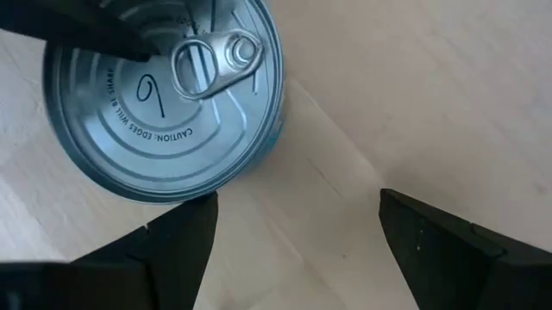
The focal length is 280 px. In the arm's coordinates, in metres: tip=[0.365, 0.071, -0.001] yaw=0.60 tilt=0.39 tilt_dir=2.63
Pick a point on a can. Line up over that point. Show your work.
Can: at (161, 145)
Spot straight below the gripper: (303, 197)
Offset right in the picture: about -0.051 m
Offset up in the picture: about 0.021 m
Picture right, in the arm's axes = (cos(yaw), sin(yaw)) = (cos(0.60), sin(0.60)) = (0.825, 0.565)
Picture up, in the arm's axes = (-sin(yaw), cos(yaw)) = (-0.565, 0.825)
Move = offset right * picture right + offset up * picture up = -0.051 * (0.825, 0.565) + 0.021 * (-0.565, 0.825) = (-0.054, -0.011) m
New position = tip + move = (0.365, 0.071) + (-0.054, -0.011) = (0.311, 0.060) m
Length of the move = sqrt((-0.054)^2 + (-0.011)^2) = 0.055 m
Lined up before moving (within 0.02 m)? 0.055 >= 0.02, so no
